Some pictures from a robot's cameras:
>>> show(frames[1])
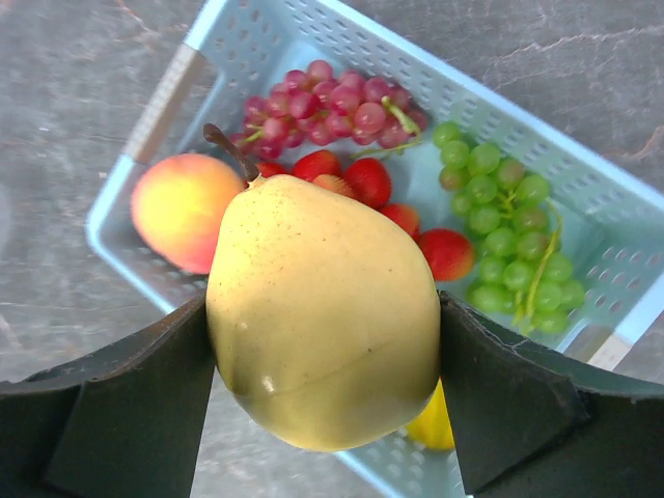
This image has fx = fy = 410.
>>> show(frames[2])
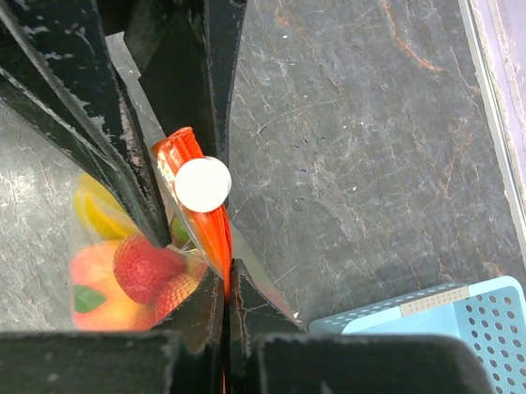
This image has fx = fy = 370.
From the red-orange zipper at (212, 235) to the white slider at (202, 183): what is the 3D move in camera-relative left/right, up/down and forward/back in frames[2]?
left: 0.2 centimeters / up: 1.5 centimeters / back: 0.8 centimeters
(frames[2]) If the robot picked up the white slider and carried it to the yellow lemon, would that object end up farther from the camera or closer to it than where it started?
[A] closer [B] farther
B
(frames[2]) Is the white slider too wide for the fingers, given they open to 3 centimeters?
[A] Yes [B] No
B
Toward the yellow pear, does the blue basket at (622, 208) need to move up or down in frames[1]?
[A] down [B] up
A
